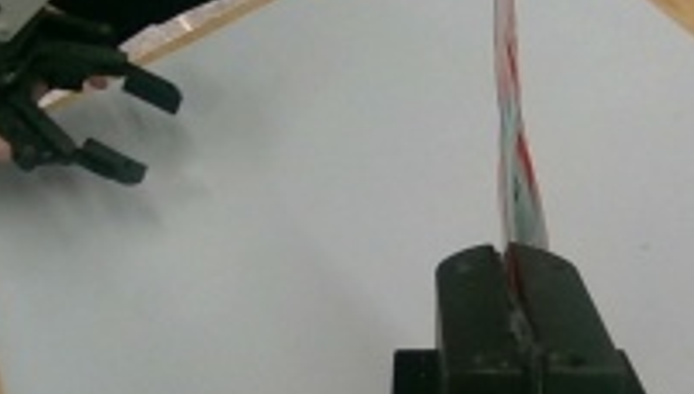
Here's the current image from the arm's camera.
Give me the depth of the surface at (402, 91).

Close to 21.0 inches.

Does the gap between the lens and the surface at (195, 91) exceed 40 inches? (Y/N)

N

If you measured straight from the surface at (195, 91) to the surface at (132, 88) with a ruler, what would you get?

Straight line: 2.7 inches.

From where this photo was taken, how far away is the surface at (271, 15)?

Roughly 24.3 inches from the viewpoint.

